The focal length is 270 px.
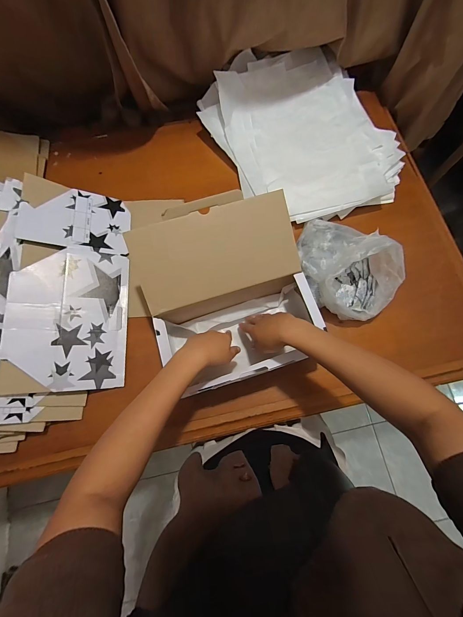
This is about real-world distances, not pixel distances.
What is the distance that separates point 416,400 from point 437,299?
0.392 meters

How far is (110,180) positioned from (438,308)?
809 millimetres

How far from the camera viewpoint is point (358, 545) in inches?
7.14

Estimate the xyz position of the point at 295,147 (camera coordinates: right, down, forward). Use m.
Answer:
(0.155, -0.392, 0.654)

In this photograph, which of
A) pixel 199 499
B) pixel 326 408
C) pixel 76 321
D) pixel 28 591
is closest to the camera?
pixel 28 591

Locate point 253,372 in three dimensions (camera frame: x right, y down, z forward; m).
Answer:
(0.036, 0.106, 0.444)

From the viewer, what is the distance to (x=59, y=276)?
52.1 centimetres

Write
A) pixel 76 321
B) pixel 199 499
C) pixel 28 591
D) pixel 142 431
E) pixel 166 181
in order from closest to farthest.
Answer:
pixel 28 591
pixel 199 499
pixel 142 431
pixel 76 321
pixel 166 181

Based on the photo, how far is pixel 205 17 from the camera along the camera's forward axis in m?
0.532

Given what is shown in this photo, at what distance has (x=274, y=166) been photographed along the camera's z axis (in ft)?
2.113

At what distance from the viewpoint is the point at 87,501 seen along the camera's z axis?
26.0cm

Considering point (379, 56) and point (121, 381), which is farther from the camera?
point (379, 56)

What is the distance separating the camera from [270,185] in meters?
0.627

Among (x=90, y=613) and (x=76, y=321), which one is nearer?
(x=90, y=613)

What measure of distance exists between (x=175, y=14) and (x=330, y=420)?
4.467ft

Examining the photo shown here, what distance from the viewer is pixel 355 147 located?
2.075 ft

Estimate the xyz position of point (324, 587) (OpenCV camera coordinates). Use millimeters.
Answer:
(57, 172, 164)

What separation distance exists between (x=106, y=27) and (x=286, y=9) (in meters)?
0.351

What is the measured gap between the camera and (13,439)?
1.608 ft

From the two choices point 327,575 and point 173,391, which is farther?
point 173,391

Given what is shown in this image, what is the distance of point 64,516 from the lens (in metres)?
0.248

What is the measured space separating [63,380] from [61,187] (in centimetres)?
39.4

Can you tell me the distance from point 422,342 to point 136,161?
2.598 ft
